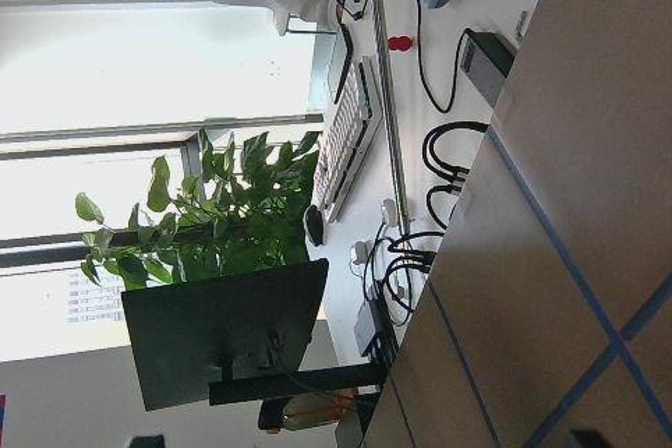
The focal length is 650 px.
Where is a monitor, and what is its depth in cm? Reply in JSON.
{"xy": [233, 327], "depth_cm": 107.9}
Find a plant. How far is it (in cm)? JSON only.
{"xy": [233, 222], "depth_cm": 307.7}
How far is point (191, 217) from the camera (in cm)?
310.5
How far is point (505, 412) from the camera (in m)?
0.637
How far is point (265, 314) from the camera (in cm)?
107.4
